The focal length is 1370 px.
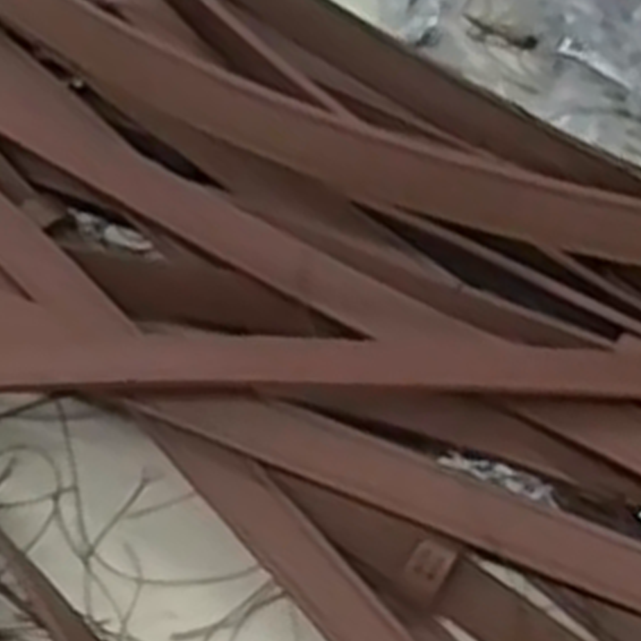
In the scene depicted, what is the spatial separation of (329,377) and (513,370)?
43 mm

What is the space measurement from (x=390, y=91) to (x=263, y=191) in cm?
5.1

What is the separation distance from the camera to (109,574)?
1.127 feet

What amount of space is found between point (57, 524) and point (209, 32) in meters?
0.143

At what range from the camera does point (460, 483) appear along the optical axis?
321mm

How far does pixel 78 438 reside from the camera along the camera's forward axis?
36.8cm

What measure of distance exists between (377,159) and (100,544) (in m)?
0.118

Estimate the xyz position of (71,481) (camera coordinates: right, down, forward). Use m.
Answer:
(-0.064, 0.042, 0.361)

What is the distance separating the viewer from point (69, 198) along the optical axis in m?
0.386

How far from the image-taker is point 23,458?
36.6cm

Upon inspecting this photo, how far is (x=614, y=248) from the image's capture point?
1.060ft

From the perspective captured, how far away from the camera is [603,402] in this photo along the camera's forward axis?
1.037ft

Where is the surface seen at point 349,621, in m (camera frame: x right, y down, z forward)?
(0.007, 0.071, 0.318)

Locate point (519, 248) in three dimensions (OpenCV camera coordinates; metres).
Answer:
(0.048, -0.017, 0.328)

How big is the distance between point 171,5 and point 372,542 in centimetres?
17.0

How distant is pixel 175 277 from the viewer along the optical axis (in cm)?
36.3

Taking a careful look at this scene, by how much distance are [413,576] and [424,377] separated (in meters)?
0.047

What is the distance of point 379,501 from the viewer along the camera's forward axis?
324mm
